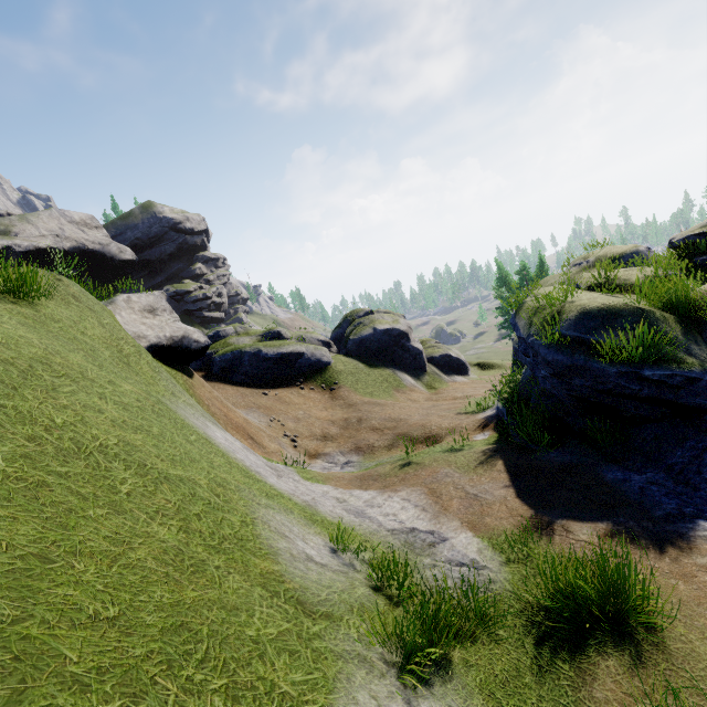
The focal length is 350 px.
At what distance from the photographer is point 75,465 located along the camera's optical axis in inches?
138

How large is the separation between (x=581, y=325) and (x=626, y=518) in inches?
149

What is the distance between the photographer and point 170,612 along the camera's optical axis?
272cm

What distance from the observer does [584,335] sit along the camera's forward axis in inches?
289

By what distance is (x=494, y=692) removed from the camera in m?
3.70

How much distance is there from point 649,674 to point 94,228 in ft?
208

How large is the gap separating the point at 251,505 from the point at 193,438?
177cm

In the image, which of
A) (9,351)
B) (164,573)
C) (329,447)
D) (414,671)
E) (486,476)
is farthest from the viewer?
(329,447)

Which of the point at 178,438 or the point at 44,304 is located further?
the point at 44,304

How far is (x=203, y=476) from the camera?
4.99 metres

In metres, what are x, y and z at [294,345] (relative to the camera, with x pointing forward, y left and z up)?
(20.41, 3.41, 0.48)

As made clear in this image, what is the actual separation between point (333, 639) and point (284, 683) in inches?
38.5

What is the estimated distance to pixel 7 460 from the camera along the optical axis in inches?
121

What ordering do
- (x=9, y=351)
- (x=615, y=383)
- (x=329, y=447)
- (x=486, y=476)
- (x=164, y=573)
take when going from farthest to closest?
(x=329, y=447), (x=486, y=476), (x=615, y=383), (x=9, y=351), (x=164, y=573)

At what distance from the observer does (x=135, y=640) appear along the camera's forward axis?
7.79 ft

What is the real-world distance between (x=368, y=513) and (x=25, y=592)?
6264 mm

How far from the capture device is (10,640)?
199cm

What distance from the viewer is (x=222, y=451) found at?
6.66 meters

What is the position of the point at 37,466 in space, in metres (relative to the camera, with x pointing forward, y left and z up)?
(3.20, 2.87, -1.03)

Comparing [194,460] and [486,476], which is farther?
[486,476]

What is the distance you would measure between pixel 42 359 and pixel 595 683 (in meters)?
7.51

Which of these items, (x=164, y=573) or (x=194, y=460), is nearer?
(x=164, y=573)

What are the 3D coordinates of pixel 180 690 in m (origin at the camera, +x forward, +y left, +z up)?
(2.27, 1.11, -2.17)
